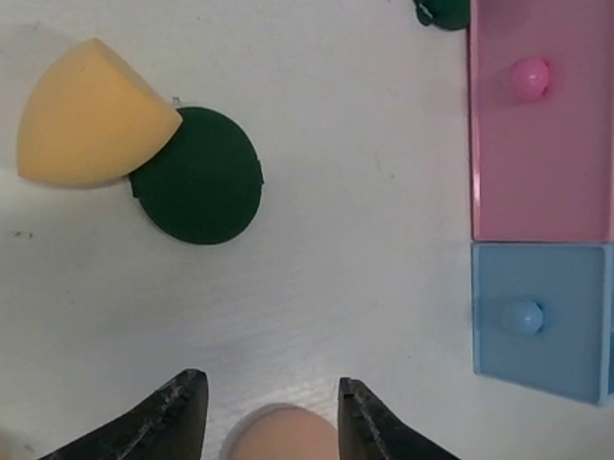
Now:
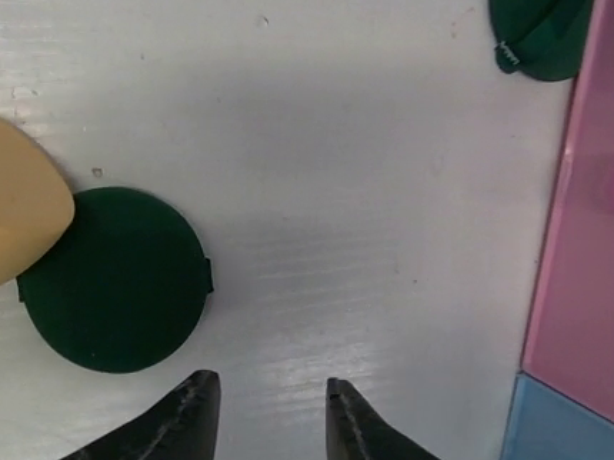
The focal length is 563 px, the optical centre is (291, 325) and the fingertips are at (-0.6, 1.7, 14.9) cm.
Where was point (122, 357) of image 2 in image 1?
[211, 231]
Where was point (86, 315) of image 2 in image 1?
[184, 199]
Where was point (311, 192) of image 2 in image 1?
[317, 112]
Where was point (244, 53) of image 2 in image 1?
[262, 15]
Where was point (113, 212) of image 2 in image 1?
[194, 124]
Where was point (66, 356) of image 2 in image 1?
[171, 234]
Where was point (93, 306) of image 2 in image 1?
[189, 193]
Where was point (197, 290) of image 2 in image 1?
[255, 182]
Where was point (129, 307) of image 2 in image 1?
[213, 193]
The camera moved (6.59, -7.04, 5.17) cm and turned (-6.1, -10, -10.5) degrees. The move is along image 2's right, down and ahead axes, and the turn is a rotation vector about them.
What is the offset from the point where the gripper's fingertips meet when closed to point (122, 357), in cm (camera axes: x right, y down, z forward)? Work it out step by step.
Same point in image 1: (211, 231)
Lens distortion: small
Without the rotation = (211, 231) rotated by (6.1, 10, 10.5) degrees = (333, 165)
Disparity in x = 333 - 122 = 211 px
Pixels from centre = 333 - 291 = 42 px
Depth = (focal length * move right - pixels from centre * move ahead) / disparity = (563 * 6.59 - 42 * 5.17) / 211 = (3710.17 - 217.14) / 211 = 3493.03 / 211 = 16.6 cm
Right of the camera = (x - centre x) * depth / focal length = (122 - 291) * 16.6 / 563 = -5.0 cm
Down from the camera = (y - centre y) * depth / focal length = (357 - 325) * 16.6 / 563 = 0.9 cm
Offset = (right, down, depth) - fingertips = (-5.0, 0.9, 16.6) - (-0.6, 1.7, 14.9) = (-4.4, -0.8, 1.7) cm
Between the fingers? maybe
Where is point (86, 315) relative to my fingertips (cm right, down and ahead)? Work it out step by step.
Same point in image 1: (184, 199)
Lens distortion: small
Without the rotation = (184, 199) rotated by (6.1, 10, 10.5) degrees = (312, 128)
Disparity in x = 312 - 86 = 226 px
Pixels from centre = 312 - 291 = 21 px
Depth = (focal length * move right - pixels from centre * move ahead) / disparity = (563 * 6.59 - 21 * 5.17) / 226 = (3710.17 - 108.57) / 226 = 3601.6 / 226 = 15.9 cm
Right of the camera = (x - centre x) * depth / focal length = (86 - 291) * 15.9 / 563 = -5.8 cm
Down from the camera = (y - centre y) * depth / focal length = (315 - 325) * 15.9 / 563 = -0.3 cm
Offset = (right, down, depth) - fingertips = (-5.8, -0.3, 15.9) - (-0.6, 1.7, 14.9) = (-5.2, -2.0, 1.0) cm
Between the fingers? no
